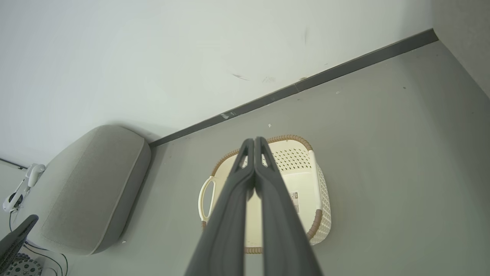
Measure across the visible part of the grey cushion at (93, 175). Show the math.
Physical size: about 58.3 cm
Edge pixels: (55, 251), (118, 126)
Size in the image = sqrt((118 - 55)^2 + (251 - 126)^2) = 140 px
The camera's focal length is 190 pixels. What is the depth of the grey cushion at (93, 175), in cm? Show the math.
Distance = focal length * physical size / size in the image = 190 * 58.3 / 140 = 79.1 cm
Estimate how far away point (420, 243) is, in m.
0.316
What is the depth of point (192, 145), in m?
0.934
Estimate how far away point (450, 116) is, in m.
0.377
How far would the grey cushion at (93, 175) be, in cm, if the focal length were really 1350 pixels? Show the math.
Distance = focal length * physical size / size in the image = 1350 * 58.3 / 140 = 562.2 cm
